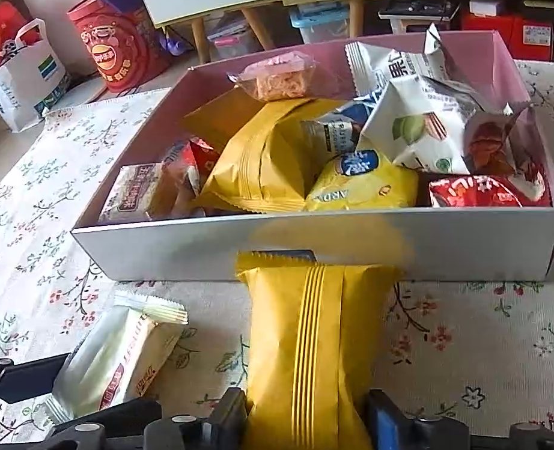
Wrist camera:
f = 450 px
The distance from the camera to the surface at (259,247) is 20.7 cm.
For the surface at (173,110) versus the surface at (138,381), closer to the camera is the surface at (138,381).
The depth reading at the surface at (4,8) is 129.3 cm.
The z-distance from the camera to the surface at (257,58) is 34.3 cm.
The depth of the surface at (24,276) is 30.7 cm.
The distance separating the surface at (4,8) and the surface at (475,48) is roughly 168.3 cm.
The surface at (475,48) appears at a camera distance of 28.7 cm.
